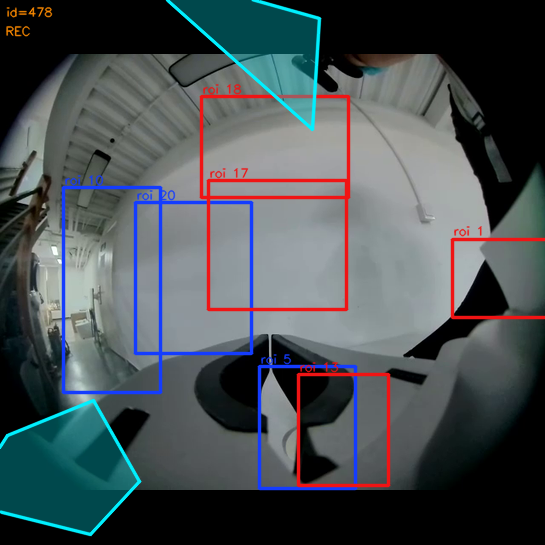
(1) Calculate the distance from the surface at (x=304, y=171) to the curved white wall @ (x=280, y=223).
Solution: About 12.1 in.
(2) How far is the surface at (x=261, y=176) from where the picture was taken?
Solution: About 22.8 in.
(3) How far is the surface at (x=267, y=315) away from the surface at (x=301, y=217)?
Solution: About 18.0 in.
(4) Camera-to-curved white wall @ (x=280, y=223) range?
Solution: About 21.7 in.
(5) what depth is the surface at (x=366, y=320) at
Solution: About 17.6 in.
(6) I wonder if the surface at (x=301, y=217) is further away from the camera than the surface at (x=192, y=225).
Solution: No.
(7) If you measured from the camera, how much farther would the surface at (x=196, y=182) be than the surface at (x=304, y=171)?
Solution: About 6.6 in.
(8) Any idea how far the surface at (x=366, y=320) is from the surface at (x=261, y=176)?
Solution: About 33.3 in.
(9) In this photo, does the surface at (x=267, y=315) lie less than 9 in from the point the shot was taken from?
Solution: No.
